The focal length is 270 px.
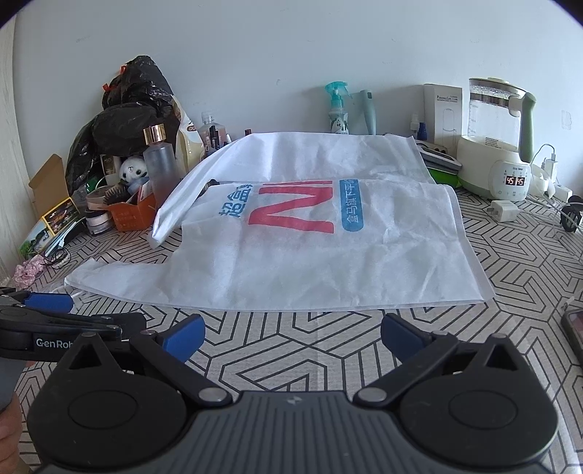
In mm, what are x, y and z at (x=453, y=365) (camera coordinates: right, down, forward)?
(53, 38, 74)

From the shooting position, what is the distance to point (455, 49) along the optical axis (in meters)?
0.41

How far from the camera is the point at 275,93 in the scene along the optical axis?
535mm

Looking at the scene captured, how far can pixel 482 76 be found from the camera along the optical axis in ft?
1.42

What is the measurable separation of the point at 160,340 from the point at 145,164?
1.456ft

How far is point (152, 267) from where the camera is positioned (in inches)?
13.72

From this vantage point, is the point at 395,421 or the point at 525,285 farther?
the point at 525,285

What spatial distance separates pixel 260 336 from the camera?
23.5cm

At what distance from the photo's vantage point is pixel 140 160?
460 millimetres

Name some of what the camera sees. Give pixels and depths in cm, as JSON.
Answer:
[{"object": "blue spray bottle", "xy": [337, 108], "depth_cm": 51.8}, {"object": "pale green kettle", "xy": [499, 146], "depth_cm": 36.5}]

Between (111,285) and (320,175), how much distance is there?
1.243ft

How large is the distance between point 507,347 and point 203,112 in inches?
25.52

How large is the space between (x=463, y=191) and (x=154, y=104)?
683 millimetres

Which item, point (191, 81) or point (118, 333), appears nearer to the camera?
point (118, 333)

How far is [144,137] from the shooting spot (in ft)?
1.30

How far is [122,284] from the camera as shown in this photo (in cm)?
30.9

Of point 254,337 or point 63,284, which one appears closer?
point 254,337

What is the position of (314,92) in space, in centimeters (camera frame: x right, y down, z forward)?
(4.7, -35.1, 52.6)
